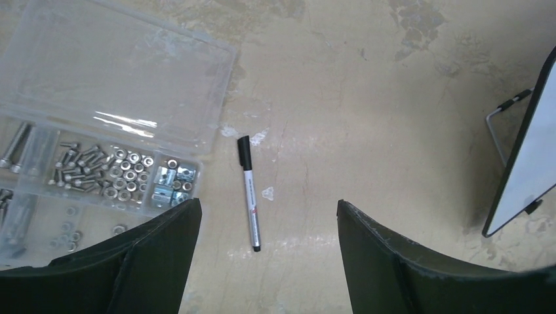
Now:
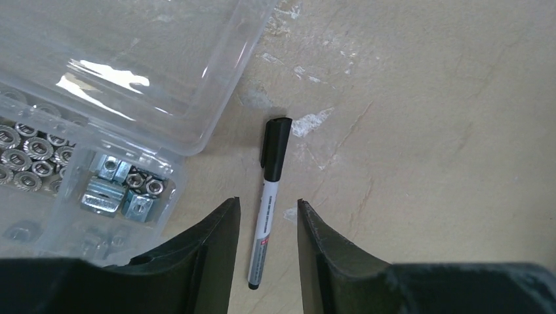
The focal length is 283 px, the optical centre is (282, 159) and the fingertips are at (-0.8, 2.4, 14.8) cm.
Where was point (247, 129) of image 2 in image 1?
[228, 147]
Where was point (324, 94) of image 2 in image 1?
[262, 122]
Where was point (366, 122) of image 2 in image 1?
[288, 131]
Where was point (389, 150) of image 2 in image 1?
[307, 143]
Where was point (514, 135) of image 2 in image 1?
[373, 122]
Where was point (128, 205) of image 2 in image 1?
[174, 200]
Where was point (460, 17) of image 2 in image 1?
[312, 75]
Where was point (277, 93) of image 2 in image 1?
[238, 126]
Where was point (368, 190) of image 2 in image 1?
[306, 169]
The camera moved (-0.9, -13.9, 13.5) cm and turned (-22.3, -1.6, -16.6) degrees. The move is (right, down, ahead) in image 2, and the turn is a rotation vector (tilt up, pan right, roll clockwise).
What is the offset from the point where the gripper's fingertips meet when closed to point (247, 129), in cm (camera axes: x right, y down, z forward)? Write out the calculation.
In image 1: (228, 147)
Lens distortion: small
With the camera's turn undone = (228, 147) rotated by (22.3, 1.6, 16.6) degrees = (254, 14)
Shift in y = 14 - 129 = -115 px
Pixels from centre = 14 - 159 = -145 px
Depth = (focal length × move down - pixels from centre × move ahead) / shift = (283 × (-13.9) - (-145) × 13.5) / (-115) = (-3933.7 - (-1957.5)) / (-115) = -1976.2 / (-115) = 17.2 cm
Right of the camera = (x - centre x) × depth / focal length = (247 - 282) × 17.2 / 283 = -2.1 cm
Down from the camera = (y - centre y) × depth / focal length = (129 - 159) × 17.2 / 283 = -1.8 cm
From the fingertips = (right, down, depth) - fingertips = (-2.1, -1.8, 17.2) - (-0.8, 2.4, 14.8) = (-1.3, -4.2, 2.4) cm
Would closing now pinch that exact spot? no
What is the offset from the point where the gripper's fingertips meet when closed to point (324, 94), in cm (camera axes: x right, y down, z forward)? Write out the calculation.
In image 1: (262, 122)
Lens distortion: small
With the camera's turn undone = (262, 122) rotated by (22.3, 1.6, 16.6) degrees = (298, -5)
Shift in y = -5 - 94 = -99 px
Pixels from centre = -5 - 159 = -164 px
Depth = (focal length × move down - pixels from centre × move ahead) / shift = (283 × (-13.9) - (-164) × 13.5) / (-99) = (-3933.7 - (-2214)) / (-99) = -1719.7 / (-99) = 17.4 cm
Right of the camera = (x - centre x) × depth / focal length = (324 - 282) × 17.4 / 283 = 2.6 cm
Down from the camera = (y - centre y) × depth / focal length = (94 - 159) × 17.4 / 283 = -4.0 cm
From the fingertips = (right, down, depth) - fingertips = (2.6, -4.0, 17.4) - (-0.8, 2.4, 14.8) = (3.4, -6.4, 2.6) cm
Would closing now pinch that exact spot? no
